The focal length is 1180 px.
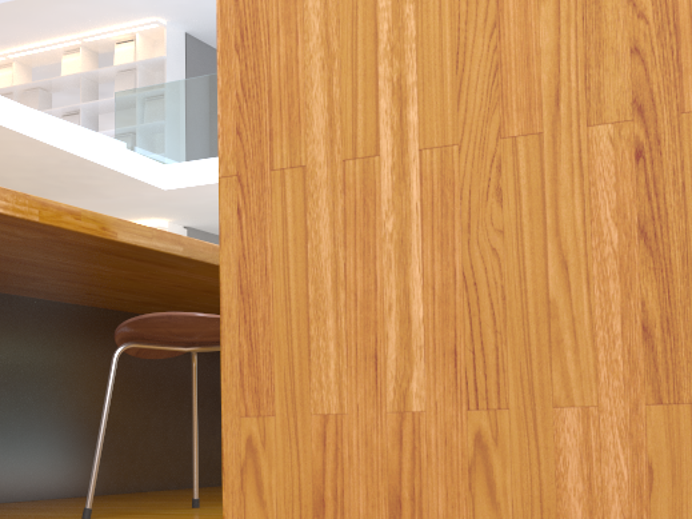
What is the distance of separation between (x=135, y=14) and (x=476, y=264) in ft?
37.6

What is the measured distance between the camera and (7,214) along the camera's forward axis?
2089mm

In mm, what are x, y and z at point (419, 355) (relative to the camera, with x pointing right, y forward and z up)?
(42, 673, -55)

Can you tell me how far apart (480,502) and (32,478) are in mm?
2710

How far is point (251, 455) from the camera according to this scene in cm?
71

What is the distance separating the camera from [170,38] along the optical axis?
11.9m

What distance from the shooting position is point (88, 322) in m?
3.44

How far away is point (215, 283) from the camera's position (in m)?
3.04

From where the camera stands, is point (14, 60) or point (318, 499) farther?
point (14, 60)

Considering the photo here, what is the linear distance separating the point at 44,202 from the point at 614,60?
1.69 m

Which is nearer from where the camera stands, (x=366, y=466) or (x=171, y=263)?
(x=366, y=466)

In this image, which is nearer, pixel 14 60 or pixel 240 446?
pixel 240 446

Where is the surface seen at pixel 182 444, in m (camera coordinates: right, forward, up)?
(-0.54, 3.83, -0.61)

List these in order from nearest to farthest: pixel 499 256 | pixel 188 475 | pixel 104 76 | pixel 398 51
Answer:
pixel 499 256, pixel 398 51, pixel 188 475, pixel 104 76

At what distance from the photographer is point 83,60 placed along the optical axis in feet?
40.6

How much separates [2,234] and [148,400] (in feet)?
4.92

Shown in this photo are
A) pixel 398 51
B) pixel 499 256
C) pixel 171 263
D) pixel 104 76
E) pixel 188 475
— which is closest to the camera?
pixel 499 256

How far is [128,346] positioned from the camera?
7.88 ft

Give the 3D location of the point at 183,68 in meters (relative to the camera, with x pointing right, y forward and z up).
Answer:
(-1.66, 12.11, 1.93)

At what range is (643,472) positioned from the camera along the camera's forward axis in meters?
0.61

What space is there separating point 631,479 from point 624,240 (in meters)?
0.12

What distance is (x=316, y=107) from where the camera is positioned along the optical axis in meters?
0.72

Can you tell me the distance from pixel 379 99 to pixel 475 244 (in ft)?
0.35
